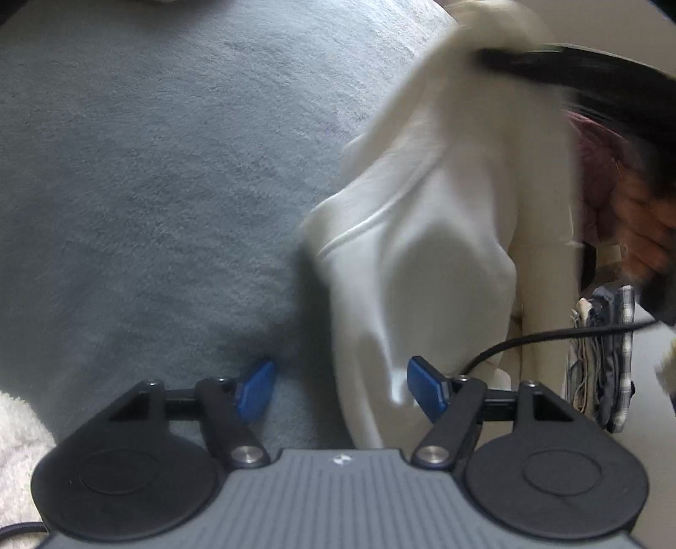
From the viewpoint of this photo, the spot at (333, 137) is 210 mm away.
The spot at (339, 159) and the spot at (571, 417) are 202 mm apart.
Between the spot at (175, 218) and the spot at (312, 373), the distance is 113 mm.
The additional distance from the camera to the spot at (353, 254), beyond the spot at (571, 417), is 76 mm.
Comparing how far the spot at (175, 218) and the spot at (339, 159) are from the camera, the nearer is the spot at (175, 218).
